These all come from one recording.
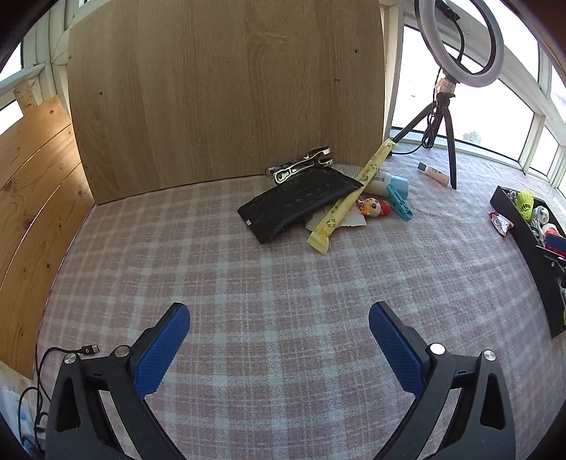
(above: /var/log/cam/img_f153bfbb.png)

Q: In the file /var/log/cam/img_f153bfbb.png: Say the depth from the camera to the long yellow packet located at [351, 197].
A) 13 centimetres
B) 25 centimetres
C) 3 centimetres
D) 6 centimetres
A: B) 25 centimetres
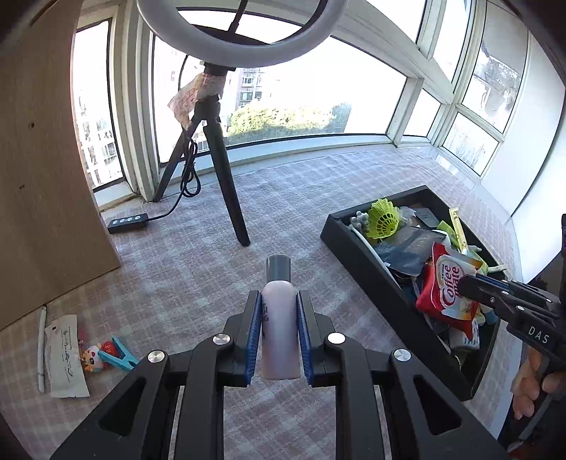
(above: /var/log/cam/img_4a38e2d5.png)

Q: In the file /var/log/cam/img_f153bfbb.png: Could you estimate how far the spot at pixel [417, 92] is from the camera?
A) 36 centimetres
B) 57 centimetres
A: A) 36 centimetres
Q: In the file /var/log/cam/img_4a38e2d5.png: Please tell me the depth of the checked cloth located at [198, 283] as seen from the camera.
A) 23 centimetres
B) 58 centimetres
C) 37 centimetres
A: A) 23 centimetres
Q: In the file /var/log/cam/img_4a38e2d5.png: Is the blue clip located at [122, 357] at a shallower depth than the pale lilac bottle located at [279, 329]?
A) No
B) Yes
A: A) No
